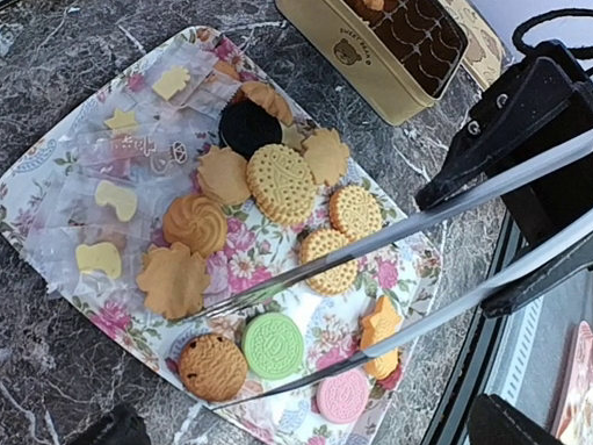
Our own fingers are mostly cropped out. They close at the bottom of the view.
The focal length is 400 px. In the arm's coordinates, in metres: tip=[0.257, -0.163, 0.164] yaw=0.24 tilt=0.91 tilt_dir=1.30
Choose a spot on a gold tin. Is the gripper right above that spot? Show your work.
Gold tin: pixel (346, 38)
Going straight down, the gripper lands at: (179, 384)
Gap right in the picture ≈ 0.117 m
Gap up in the picture ≈ 0.281 m
Picture right, in the arm's axes = (cos(yaw), sin(yaw)) = (cos(0.24), sin(0.24)) = (0.971, 0.238)
Picture up, in the arm's axes = (-sin(yaw), cos(yaw)) = (-0.238, 0.971)
Move = gap right × picture right + gap up × picture up = 0.117 × (0.971, 0.238) + 0.281 × (-0.238, 0.971) = (0.047, 0.301) m
New position = tip + move = (0.257, -0.163) + (0.047, 0.301) = (0.304, 0.138) m
Distance to move = √(0.047² + 0.301²) = 0.305 m
Lined up (within 0.02 m)? 0.305 ≥ 0.02, so no
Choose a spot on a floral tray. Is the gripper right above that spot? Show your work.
Floral tray: pixel (260, 249)
Going straight down, the gripper lands at: (179, 384)
Gap right in the picture ≈ 0.055 m
Gap up in the picture ≈ 0.089 m
Picture right, in the arm's axes = (cos(yaw), sin(yaw)) = (cos(0.24), sin(0.24)) = (0.971, 0.238)
Picture up, in the arm's axes = (-sin(yaw), cos(yaw)) = (-0.238, 0.971)
Move = gap right × picture right + gap up × picture up = 0.055 × (0.971, 0.238) + 0.089 × (-0.238, 0.971) = (0.032, 0.100) m
New position = tip + move = (0.257, -0.163) + (0.032, 0.100) = (0.289, -0.063) m
Distance to move = √(0.032² + 0.100²) = 0.105 m
Lined up (within 0.02 m)? 0.105 ≥ 0.02, so no
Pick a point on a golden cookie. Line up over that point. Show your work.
Golden cookie: pixel (279, 176)
Going straight down, the gripper lands at: (179, 384)
Gap right in the picture ≈ 0.055 m
Gap up in the picture ≈ 0.132 m
Picture right, in the arm's axes = (cos(yaw), sin(yaw)) = (cos(0.24), sin(0.24)) = (0.971, 0.238)
Picture up, in the arm's axes = (-sin(yaw), cos(yaw)) = (-0.238, 0.971)
Move = gap right × picture right + gap up × picture up = 0.055 × (0.971, 0.238) + 0.132 × (-0.238, 0.971) = (0.022, 0.141) m
New position = tip + move = (0.257, -0.163) + (0.022, 0.141) = (0.279, -0.022) m
Distance to move = √(0.022² + 0.141²) = 0.143 m
Lined up before moving (within 0.02 m)? 0.143 ≥ 0.02, so no
